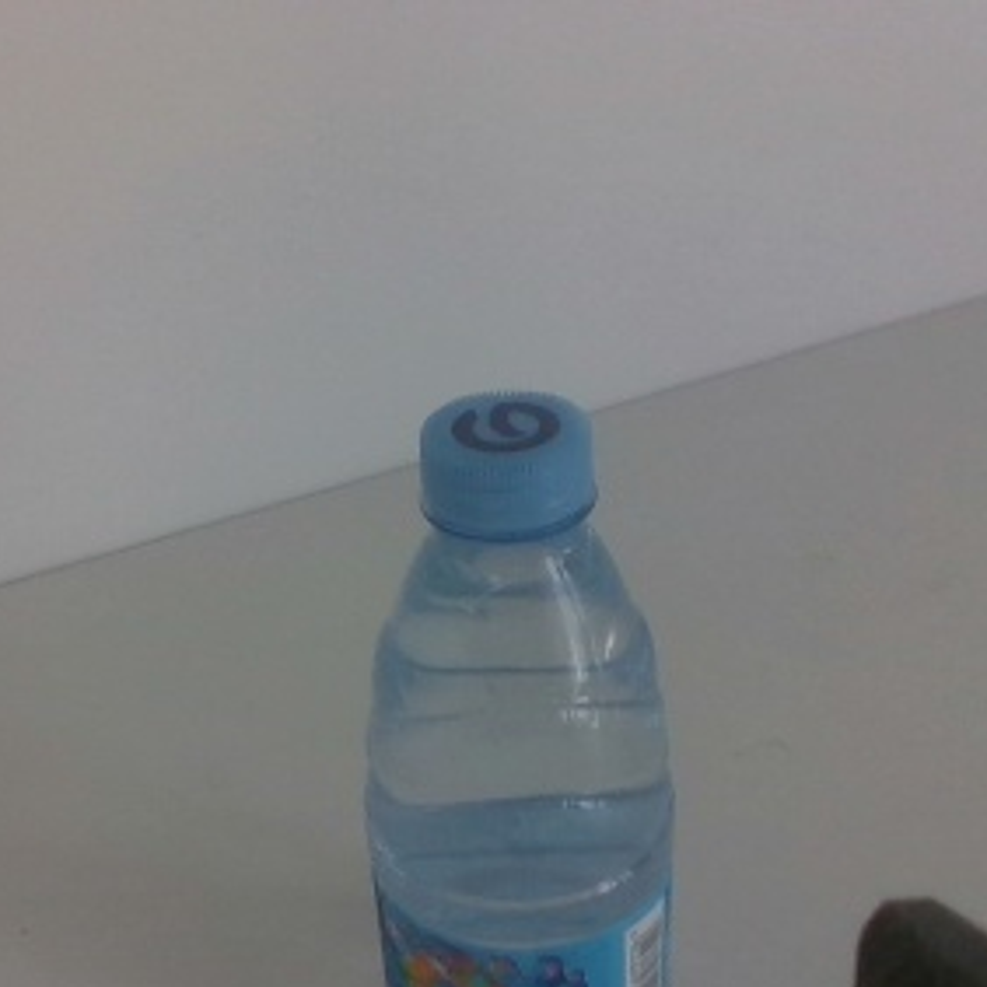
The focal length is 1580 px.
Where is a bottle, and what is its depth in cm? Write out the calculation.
Location: (530, 789)
Opposite edges: (365, 757), (670, 757)
Size in pixels = 670 - 365 = 305 px
Actual size: about 6.3 cm
Depth = focal length * actual size / size in pixels = 1580 * 6.3 / 305 = 32.6 cm
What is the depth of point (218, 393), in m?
0.57
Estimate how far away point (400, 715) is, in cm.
31.5
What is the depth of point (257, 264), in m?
0.55
